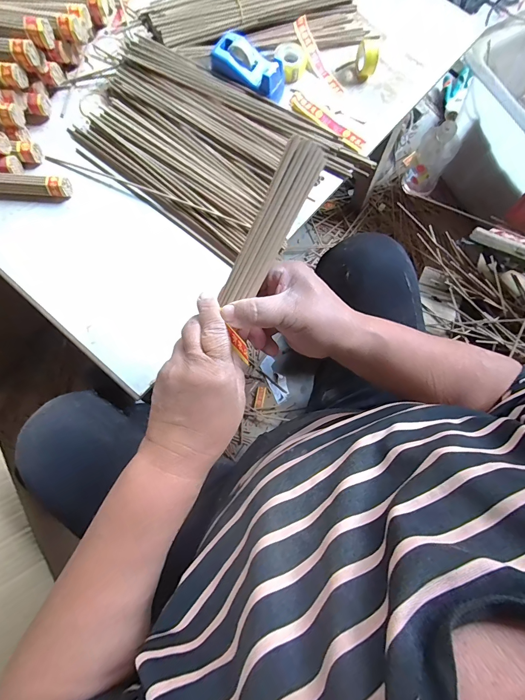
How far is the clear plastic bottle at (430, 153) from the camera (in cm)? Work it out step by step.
Edges: (454, 121), (409, 192)
Actual size ≈ 22.6 cm
Size in pixels = √((454 - 409)² + (192 - 121)²) = 84 px
Focal length ≈ 330 px
Distance = focal length × actual size / size in pixels = 330 × 22.6 / 84 = 88.8 cm
